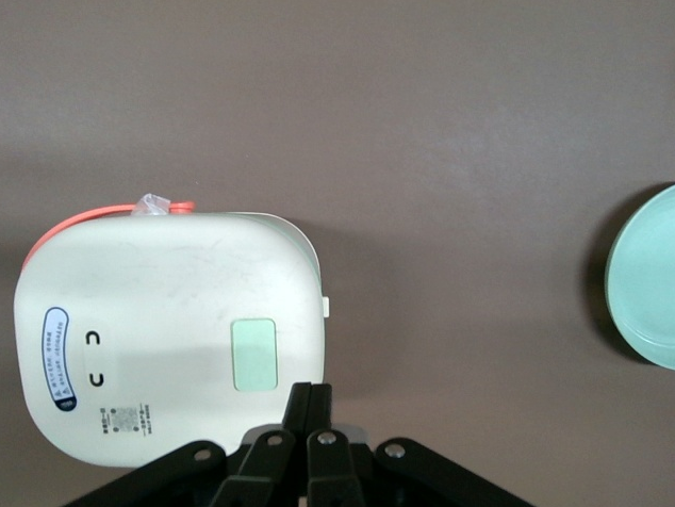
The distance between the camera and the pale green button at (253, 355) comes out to twenty-four centimetres.
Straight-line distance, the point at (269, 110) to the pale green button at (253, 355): twenty-six centimetres.
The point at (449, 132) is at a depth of forty-one centimetres.
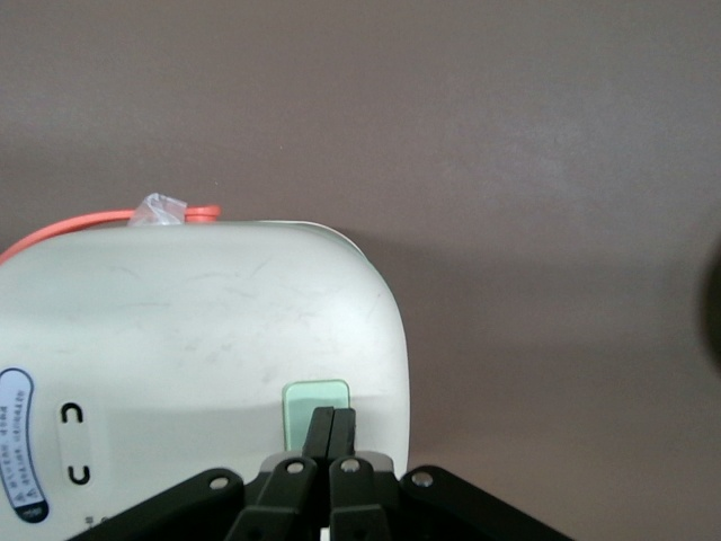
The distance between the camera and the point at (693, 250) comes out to thirty-six centimetres.
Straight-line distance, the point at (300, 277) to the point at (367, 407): six centimetres.
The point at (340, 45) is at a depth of thirty-two centimetres.
